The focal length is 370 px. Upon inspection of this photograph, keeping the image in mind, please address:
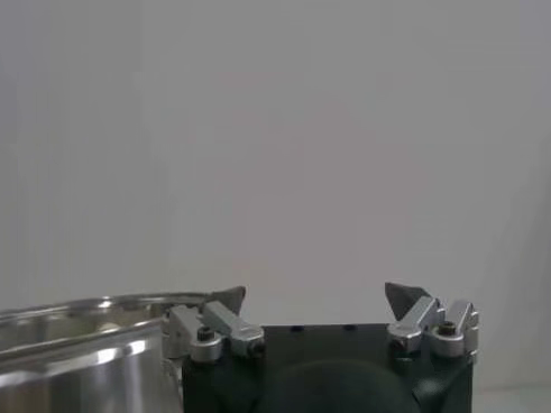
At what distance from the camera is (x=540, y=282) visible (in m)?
0.580

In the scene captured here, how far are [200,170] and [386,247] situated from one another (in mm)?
356

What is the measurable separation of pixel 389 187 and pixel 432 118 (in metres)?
0.146

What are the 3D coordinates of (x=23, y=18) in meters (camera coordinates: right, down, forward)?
(-0.478, -0.357, 0.747)

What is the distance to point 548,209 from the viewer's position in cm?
59.0

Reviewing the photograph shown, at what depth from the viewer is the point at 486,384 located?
1.881ft

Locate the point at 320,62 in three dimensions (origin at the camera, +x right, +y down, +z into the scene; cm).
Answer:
(8.3, -26.3, 67.3)

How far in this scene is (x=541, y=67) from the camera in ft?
2.025

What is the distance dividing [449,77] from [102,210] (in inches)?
26.18

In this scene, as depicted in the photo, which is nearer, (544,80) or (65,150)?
(544,80)

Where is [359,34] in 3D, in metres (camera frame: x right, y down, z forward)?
(0.155, -0.315, 0.669)

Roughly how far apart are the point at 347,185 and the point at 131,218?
1.271 feet

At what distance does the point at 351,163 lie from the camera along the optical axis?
645mm

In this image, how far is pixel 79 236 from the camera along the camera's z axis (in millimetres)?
688

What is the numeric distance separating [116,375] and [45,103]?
2.178ft

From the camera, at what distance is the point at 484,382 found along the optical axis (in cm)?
57.5

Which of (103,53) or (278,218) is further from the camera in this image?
(103,53)

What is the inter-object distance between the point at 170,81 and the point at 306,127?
0.269 metres

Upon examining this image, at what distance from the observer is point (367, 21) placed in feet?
2.198

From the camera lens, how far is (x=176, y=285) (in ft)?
2.168

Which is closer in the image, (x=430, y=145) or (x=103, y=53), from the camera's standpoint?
(x=430, y=145)
